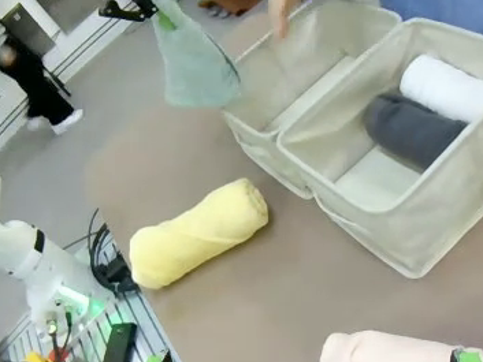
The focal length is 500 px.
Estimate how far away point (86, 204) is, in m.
2.690
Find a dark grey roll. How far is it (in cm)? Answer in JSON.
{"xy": [409, 127], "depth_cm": 63.4}
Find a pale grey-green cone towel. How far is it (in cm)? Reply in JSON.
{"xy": [193, 60], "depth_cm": 65.4}
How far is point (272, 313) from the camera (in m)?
0.660
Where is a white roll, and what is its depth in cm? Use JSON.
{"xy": [450, 86], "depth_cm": 61.0}
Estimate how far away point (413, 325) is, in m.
0.567
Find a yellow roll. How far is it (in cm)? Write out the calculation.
Location: (194, 234)
Opposite edges: (131, 270), (264, 199)
Apparent span = sqrt((264 - 131)^2 + (270 - 199)^2) = 151 px
Actual span ≈ 23.0 cm
Distance = focal length * actual span / apparent span = 500 * 23.0 / 151 = 76.2 cm
